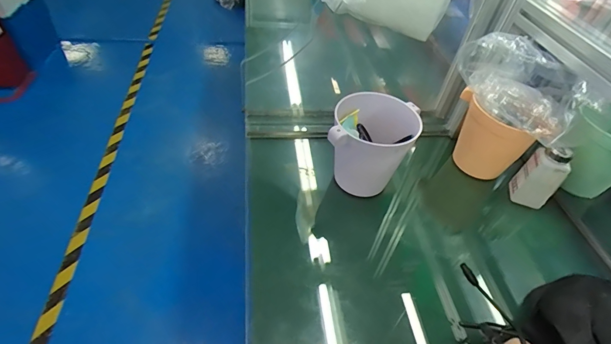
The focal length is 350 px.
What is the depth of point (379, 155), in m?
0.557
